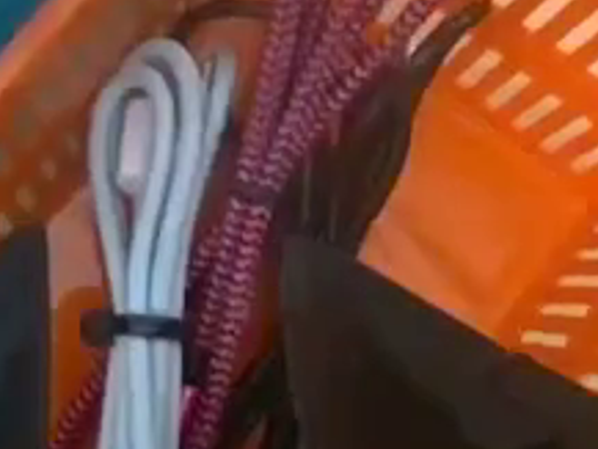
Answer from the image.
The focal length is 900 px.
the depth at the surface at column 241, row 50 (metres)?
Around 0.184 metres
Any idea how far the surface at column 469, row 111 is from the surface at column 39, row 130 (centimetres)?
Around 9.4 centimetres
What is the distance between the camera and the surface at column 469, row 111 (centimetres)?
Around 19.8 centimetres
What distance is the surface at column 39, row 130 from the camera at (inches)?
Around 5.8 inches
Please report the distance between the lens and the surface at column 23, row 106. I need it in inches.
Around 5.4 inches
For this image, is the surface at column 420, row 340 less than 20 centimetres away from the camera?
Yep
